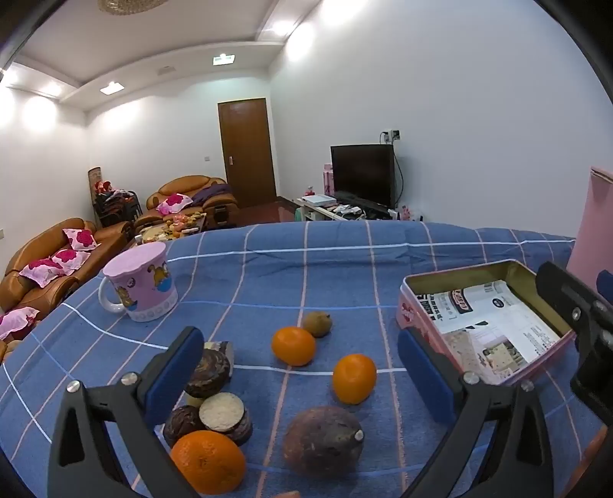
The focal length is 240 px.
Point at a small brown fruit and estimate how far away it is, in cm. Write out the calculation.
Pixel: (318, 322)
Edge pixels: (307, 314), (329, 332)
Size in the image = sqrt((329 - 307)^2 + (332 - 314)^2) = 28 px
Actual size: about 2.8 cm
Depth = focal length * actual size / size in the image = 240 * 2.8 / 28 = 24.0 cm
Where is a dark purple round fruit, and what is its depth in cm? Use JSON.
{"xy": [324, 438], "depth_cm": 9.7}
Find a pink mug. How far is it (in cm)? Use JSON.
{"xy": [139, 275], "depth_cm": 23.9}
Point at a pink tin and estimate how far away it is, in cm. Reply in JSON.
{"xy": [499, 268], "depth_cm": 23.2}
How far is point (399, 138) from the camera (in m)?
1.365
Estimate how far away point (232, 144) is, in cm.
370.3
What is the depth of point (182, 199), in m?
3.010
